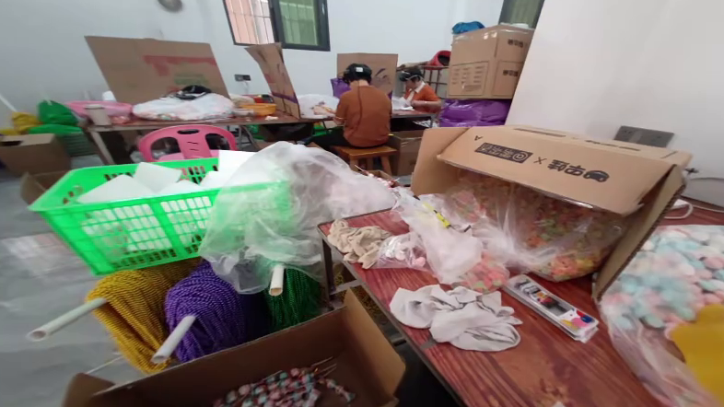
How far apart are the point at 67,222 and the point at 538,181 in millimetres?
1095

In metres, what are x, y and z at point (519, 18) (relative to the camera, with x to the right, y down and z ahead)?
(1.984, -3.100, 3.426)

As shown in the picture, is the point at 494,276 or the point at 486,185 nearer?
the point at 494,276

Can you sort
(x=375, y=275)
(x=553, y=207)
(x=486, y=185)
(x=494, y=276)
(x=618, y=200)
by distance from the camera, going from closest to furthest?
(x=618, y=200), (x=494, y=276), (x=375, y=275), (x=553, y=207), (x=486, y=185)

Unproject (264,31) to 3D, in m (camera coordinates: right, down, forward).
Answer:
(-1.141, -2.689, 3.559)

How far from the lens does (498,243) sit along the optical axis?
56.2 centimetres

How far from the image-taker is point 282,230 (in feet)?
3.192

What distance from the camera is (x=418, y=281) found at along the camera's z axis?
0.562 meters

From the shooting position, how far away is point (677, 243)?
478 mm

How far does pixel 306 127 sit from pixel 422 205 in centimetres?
286.5

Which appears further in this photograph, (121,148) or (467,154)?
(121,148)

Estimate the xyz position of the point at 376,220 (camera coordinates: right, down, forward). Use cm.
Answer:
(4.2, 5.9, 78.1)

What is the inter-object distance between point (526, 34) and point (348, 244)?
142.1 centimetres

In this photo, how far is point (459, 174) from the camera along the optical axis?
0.790 m

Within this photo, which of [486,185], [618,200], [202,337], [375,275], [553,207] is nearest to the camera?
[618,200]

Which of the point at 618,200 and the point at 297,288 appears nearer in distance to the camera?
the point at 618,200

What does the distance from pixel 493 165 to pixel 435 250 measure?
26.5 cm

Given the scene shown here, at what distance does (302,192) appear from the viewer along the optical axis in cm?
96.6

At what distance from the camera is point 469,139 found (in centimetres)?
65.4

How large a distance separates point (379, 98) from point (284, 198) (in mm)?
1367

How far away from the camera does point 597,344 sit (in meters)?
0.418

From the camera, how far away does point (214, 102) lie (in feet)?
7.038

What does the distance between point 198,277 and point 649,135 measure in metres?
1.654
